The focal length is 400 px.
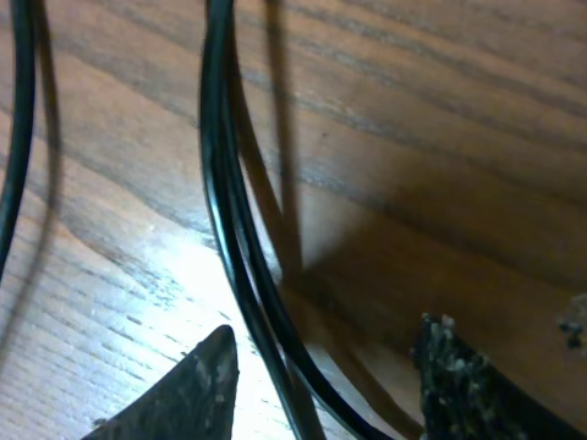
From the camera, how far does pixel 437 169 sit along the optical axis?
89 mm

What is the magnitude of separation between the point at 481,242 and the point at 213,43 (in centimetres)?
7.9

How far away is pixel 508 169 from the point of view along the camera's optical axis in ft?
0.281

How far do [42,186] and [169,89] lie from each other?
0.155 ft

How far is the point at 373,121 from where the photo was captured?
91 mm

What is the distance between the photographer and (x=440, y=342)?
3.11 inches

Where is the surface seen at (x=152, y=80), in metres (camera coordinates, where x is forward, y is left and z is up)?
(0.102, 0.036, 0.036)

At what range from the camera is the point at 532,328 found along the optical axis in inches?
3.52

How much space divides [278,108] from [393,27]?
1.25 inches

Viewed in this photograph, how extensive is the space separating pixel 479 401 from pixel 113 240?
0.318 ft

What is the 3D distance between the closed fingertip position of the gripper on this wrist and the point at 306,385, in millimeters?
10

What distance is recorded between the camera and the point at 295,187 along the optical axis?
9.8 cm

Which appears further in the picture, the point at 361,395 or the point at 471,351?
the point at 361,395

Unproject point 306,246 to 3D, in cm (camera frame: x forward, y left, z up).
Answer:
(9.9, -0.3, -0.7)

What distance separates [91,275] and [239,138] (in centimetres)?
5.9

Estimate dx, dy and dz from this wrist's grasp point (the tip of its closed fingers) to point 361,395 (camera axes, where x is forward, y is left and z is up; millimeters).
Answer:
(7, -12, -11)

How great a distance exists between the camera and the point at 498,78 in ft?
0.274

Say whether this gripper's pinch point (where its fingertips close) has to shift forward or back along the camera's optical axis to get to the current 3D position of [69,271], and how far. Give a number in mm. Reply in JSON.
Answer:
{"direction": "forward", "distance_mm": 22}

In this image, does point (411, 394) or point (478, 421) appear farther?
point (411, 394)

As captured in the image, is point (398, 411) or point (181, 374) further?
point (398, 411)

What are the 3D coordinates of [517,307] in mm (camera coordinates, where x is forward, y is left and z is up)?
(90, -53, -21)

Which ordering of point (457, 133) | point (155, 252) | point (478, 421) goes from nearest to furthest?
point (478, 421) → point (457, 133) → point (155, 252)

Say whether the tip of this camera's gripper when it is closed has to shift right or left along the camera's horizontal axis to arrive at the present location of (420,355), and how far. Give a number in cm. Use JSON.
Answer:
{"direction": "right", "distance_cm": 2.4}

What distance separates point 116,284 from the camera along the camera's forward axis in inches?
4.48

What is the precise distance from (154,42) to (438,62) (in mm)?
69

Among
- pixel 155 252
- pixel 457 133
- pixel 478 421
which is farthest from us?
pixel 155 252

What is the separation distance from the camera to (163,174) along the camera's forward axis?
106 mm
